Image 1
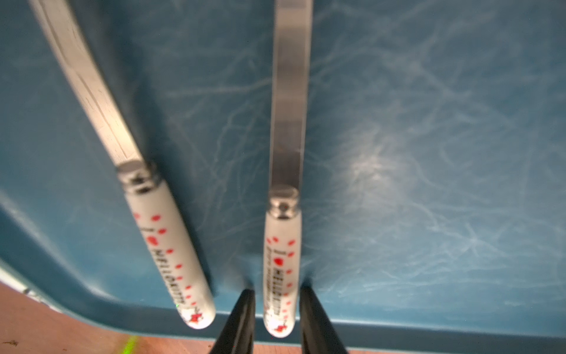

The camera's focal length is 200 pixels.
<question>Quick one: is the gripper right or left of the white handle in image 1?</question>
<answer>right</answer>
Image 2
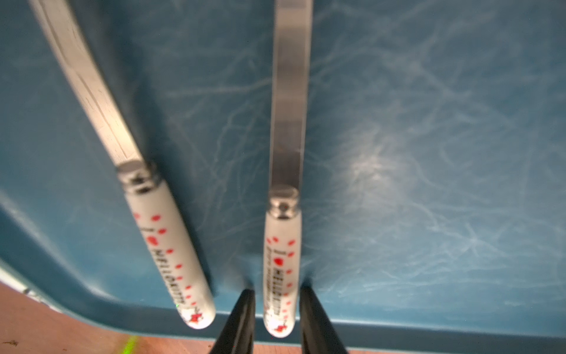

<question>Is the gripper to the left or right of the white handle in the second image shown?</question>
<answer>right</answer>
